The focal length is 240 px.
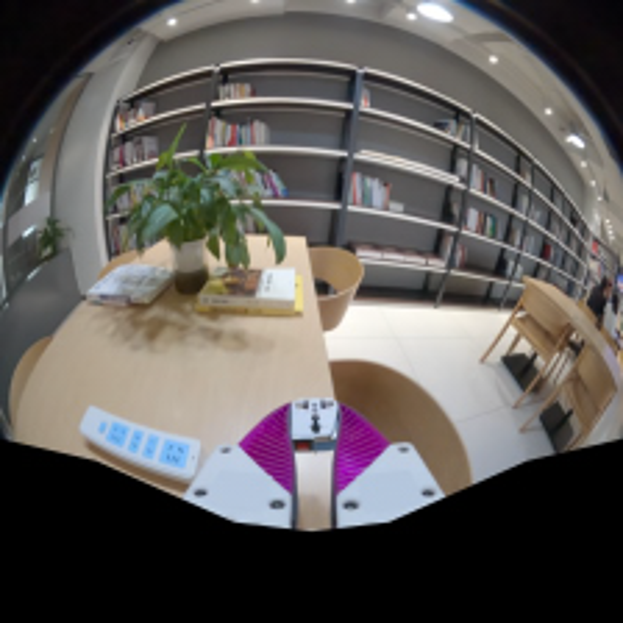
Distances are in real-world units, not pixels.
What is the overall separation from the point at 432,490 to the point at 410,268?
244.4 centimetres

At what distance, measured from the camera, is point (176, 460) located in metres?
0.194

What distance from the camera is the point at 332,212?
198.3 centimetres

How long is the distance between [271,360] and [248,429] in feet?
0.447

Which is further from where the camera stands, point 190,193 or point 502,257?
point 502,257

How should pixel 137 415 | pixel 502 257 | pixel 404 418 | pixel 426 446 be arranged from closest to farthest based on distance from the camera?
pixel 137 415 → pixel 426 446 → pixel 404 418 → pixel 502 257

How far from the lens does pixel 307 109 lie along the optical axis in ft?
4.680

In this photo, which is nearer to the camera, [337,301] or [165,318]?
[165,318]

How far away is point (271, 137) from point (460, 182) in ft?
5.434

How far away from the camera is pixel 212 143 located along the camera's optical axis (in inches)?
54.44

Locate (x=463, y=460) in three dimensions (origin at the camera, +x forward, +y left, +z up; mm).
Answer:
(251, -222, -220)

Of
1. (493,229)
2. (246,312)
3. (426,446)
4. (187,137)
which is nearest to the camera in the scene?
(426,446)

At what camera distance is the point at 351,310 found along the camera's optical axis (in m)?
1.978

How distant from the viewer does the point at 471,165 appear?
141.9cm

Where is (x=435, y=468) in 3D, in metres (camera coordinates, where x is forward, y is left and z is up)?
(0.285, -0.195, -0.250)

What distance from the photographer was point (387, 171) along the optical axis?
1763mm

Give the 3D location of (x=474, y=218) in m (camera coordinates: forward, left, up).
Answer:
(1.820, -1.554, 0.886)

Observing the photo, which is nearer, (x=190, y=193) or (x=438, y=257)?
(x=190, y=193)

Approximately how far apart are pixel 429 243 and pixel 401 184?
671 millimetres

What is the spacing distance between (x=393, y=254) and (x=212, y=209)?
1.798 metres

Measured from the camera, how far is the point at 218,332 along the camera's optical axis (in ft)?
1.449

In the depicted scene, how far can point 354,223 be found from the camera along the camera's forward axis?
2.038 metres

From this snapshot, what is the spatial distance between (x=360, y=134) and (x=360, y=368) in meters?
1.935
